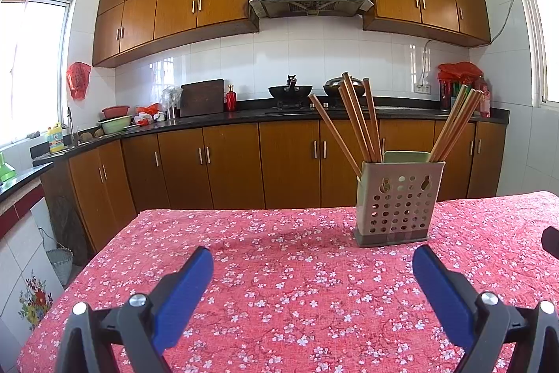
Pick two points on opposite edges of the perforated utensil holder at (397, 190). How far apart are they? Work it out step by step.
Real span ≈ 15.6 cm
Edge pixels: (396, 244), (403, 151)
Span in the image = √((403 - 396)² + (244 - 151)²) = 93 px
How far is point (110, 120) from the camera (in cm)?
156.7
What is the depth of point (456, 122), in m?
0.290
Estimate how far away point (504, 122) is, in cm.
148.1
